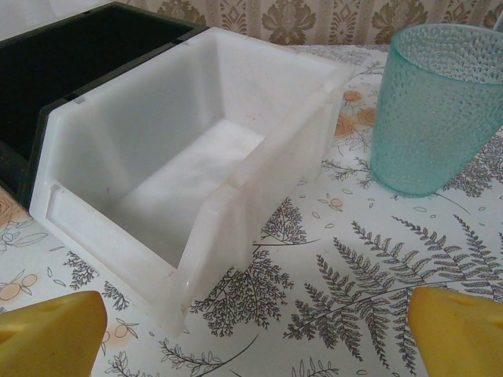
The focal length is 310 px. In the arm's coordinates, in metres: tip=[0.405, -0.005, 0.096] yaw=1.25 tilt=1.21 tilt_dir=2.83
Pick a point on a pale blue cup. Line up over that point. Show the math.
Pale blue cup: at (436, 106)
Where the gripper would land: (260, 372)
Error right in the picture ≈ 0.097 m
Error up in the picture ≈ 0.103 m
Picture right, in the arm's axes = (cos(yaw), sin(yaw)) = (cos(1.25), sin(1.25)) = (0.315, 0.949)
Picture up, in the arm's axes = (-sin(yaw), cos(yaw)) = (-0.949, 0.315)
Move = error right × picture right + error up × picture up = 0.097 × (0.315, 0.949) + 0.103 × (-0.949, 0.315) = (-0.067, 0.124) m
New position = tip + move = (0.405, -0.005) + (-0.067, 0.124) = (0.338, 0.119) m
Distance to move = √((-0.067)² + 0.124²) = 0.141 m
Lined up before the move (within 0.02 m)? 0.141 ≥ 0.02, so no
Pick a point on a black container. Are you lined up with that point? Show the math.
Black container: at (71, 63)
Where the gripper would land: (260, 372)
Error right in the picture ≈ -0.161 m
Error up in the picture ≈ 0.230 m
Picture right, in the arm's axes = (cos(yaw), sin(yaw)) = (cos(1.25), sin(1.25)) = (0.315, 0.949)
Picture up, in the arm's axes = (-sin(yaw), cos(yaw)) = (-0.949, 0.315)
Move = error right × picture right + error up × picture up = -0.161 × (0.315, 0.949) + 0.230 × (-0.949, 0.315) = (-0.269, -0.080) m
New position = tip + move = (0.405, -0.005) + (-0.269, -0.080) = (0.136, -0.085) m
Distance to move = √((-0.269)² + (-0.080)²) = 0.281 m
Lined up (within 0.02 m)? 0.281 ≥ 0.02, so no
